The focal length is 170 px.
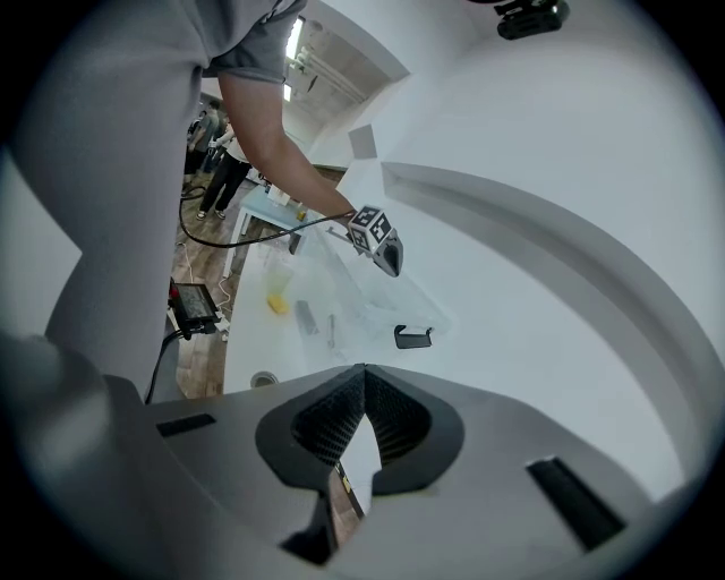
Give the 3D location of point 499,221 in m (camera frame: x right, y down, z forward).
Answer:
(0.449, -0.219, 0.463)

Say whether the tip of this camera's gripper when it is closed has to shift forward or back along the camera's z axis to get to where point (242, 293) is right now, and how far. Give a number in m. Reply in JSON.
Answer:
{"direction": "forward", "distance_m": 0.356}

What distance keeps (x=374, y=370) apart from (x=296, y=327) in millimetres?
455

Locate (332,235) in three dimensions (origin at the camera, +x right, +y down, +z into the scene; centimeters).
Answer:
(-14.7, -24.6, 78.1)

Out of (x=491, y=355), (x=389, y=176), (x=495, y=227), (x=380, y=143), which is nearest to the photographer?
(x=491, y=355)

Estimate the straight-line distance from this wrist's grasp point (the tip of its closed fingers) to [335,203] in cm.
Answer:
34.7

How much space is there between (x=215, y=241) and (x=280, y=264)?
5.749 feet

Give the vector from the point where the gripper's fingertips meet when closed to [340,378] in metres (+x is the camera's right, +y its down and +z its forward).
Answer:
(-0.006, -0.002, -0.018)

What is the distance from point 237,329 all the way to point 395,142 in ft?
3.651

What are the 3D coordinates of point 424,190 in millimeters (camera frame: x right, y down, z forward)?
(294, -468, 745)

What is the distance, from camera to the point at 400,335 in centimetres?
35.9

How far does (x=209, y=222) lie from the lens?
1693mm

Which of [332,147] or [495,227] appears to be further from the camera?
[332,147]

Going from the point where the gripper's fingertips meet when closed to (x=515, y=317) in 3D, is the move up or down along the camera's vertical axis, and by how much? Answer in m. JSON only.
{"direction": "down", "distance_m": 0.032}

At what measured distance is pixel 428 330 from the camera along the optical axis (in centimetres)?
44.5

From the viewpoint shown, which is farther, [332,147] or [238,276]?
[332,147]

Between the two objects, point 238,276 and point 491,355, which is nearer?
point 491,355

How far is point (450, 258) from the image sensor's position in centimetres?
57.9

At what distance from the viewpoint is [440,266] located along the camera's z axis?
1.980ft

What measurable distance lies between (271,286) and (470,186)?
0.765 m

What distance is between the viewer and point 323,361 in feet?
1.499

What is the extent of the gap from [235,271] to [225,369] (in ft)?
5.191

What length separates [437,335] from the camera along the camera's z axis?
546 millimetres

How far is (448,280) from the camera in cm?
56.9

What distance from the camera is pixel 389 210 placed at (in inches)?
35.74

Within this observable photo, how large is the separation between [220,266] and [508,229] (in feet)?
6.795

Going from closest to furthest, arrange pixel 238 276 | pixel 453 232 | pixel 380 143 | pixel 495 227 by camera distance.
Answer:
1. pixel 495 227
2. pixel 453 232
3. pixel 380 143
4. pixel 238 276
